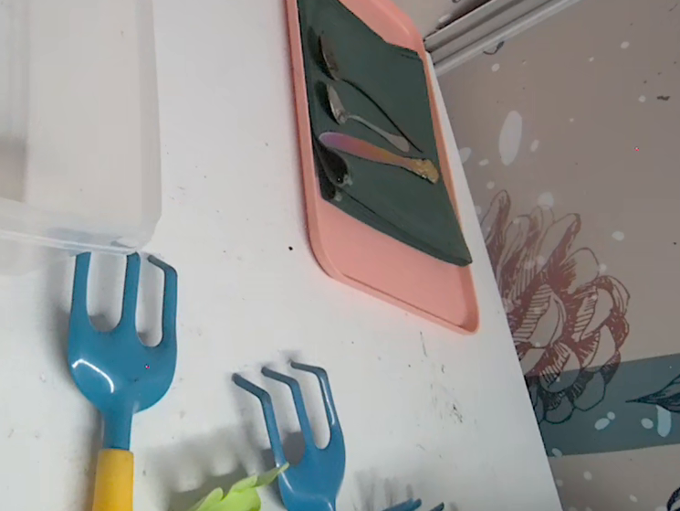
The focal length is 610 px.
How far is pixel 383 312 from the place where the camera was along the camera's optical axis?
0.573m

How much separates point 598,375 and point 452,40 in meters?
0.441

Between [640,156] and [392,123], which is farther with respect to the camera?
[640,156]

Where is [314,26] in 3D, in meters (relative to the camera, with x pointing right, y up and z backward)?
(-0.028, 0.206, -0.606)

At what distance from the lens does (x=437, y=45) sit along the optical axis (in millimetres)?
946

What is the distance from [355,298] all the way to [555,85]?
1.585 ft

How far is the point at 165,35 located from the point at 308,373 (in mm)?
251

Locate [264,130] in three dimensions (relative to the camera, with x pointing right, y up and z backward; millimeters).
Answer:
(-62, 94, -498)

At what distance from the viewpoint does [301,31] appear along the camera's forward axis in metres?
0.580

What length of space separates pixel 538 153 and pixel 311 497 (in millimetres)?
615

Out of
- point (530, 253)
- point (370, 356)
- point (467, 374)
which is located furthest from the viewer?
point (530, 253)

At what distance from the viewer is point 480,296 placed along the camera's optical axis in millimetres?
757

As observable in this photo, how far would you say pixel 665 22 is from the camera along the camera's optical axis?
32.50 inches

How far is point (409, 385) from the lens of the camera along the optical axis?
0.571 m

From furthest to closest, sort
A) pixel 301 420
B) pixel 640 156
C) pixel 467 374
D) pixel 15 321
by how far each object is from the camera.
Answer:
1. pixel 640 156
2. pixel 467 374
3. pixel 301 420
4. pixel 15 321

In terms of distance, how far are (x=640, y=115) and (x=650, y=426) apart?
323 mm

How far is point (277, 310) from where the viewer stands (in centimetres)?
44.8

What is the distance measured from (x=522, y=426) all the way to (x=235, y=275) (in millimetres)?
436

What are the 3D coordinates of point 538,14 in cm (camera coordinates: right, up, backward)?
(23.8, 29.1, -89.1)

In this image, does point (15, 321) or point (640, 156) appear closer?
point (15, 321)

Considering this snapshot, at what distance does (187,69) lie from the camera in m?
0.438

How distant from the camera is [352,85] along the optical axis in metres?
0.639

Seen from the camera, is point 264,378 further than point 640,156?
No
